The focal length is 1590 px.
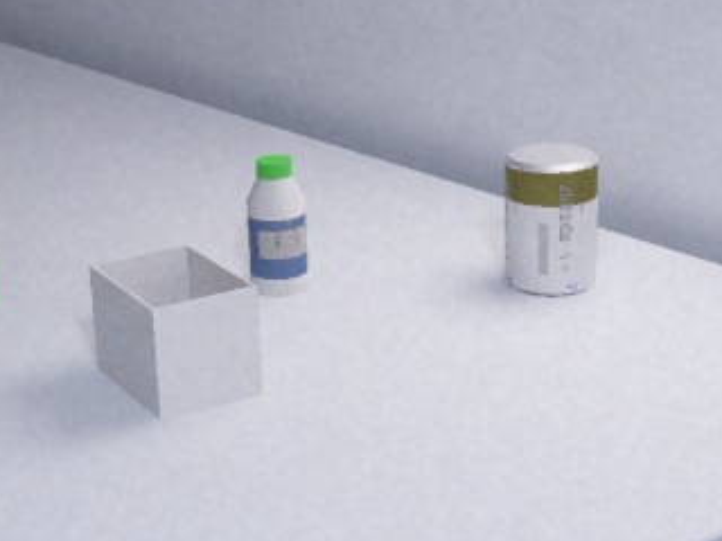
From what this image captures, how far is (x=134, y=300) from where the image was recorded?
1092mm

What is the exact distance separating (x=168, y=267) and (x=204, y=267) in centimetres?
3.4

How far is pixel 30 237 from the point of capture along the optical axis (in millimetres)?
1480

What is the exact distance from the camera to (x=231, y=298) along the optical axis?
3.598 feet

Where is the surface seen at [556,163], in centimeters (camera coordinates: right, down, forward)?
(15.3, -8.4, 126.6)

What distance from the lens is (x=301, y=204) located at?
1301mm

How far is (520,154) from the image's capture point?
1294 mm

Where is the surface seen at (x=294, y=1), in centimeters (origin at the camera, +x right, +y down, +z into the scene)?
(-7.6, -31.0, 182.6)

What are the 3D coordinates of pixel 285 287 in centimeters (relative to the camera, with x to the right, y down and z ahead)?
(-6.2, 1.4, 131.3)

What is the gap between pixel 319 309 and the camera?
1.28 m

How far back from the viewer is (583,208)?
1276 mm

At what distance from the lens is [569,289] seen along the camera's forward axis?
1.29 metres

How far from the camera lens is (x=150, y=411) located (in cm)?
110.8
